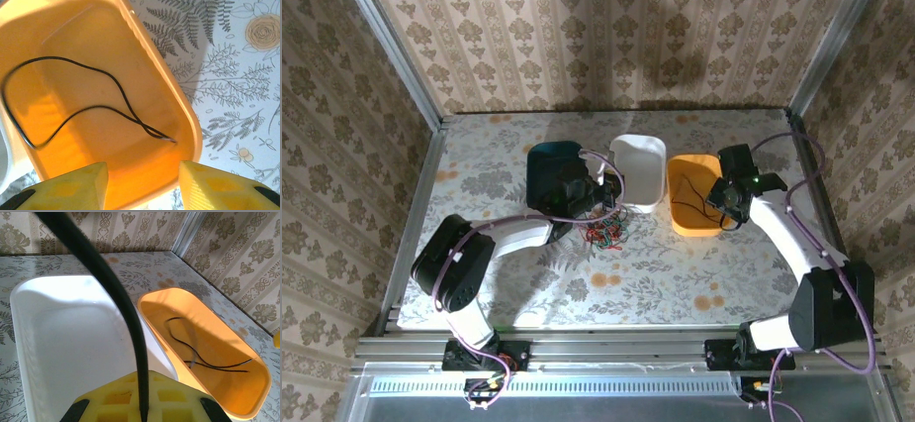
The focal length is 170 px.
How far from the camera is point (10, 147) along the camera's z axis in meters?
0.18

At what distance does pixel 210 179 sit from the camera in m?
0.07

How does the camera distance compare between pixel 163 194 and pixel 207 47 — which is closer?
pixel 163 194

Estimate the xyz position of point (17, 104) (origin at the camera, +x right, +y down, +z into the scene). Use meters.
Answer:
(-0.141, -0.001, 0.192)

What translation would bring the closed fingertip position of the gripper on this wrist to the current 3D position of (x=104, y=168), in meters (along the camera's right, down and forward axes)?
(-0.020, -0.004, -0.008)

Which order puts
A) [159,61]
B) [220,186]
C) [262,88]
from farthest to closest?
1. [262,88]
2. [159,61]
3. [220,186]

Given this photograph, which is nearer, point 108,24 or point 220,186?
point 220,186

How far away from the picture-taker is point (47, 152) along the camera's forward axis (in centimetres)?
19.0

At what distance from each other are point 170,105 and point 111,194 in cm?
12.1

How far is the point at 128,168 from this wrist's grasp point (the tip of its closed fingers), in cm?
13.2

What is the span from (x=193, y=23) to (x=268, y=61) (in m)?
0.10

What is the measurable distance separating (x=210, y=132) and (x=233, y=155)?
38 millimetres

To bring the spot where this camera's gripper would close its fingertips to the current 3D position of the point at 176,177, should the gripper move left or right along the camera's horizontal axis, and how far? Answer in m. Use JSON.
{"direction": "right", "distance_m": 0.030}

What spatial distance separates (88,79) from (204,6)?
0.17 m

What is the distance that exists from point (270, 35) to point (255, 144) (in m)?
0.12

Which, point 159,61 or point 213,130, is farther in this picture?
point 213,130

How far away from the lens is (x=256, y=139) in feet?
0.63

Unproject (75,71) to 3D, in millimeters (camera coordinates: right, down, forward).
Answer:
(-88, -45, 229)

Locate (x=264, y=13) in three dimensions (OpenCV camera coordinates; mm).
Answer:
(138, -102, 190)

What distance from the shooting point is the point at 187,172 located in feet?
0.26

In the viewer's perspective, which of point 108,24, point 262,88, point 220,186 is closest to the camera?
point 220,186

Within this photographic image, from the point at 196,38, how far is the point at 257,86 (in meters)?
0.09

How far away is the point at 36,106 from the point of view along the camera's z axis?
0.21 meters

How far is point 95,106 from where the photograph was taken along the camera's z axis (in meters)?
0.22

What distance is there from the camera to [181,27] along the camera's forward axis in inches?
8.15

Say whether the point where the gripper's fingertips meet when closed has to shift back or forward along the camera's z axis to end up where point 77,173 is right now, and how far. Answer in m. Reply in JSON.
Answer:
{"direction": "back", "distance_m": 0.017}

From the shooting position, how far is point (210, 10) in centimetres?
20.1
